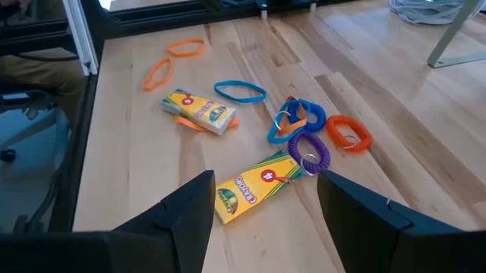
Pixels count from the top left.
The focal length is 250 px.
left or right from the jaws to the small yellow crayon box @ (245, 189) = left
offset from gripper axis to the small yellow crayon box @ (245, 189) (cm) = 1 left, then 8 down
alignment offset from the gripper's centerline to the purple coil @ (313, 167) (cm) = 6 right, then 7 down
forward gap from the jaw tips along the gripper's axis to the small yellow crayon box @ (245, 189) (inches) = 4
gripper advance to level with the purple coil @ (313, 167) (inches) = 5
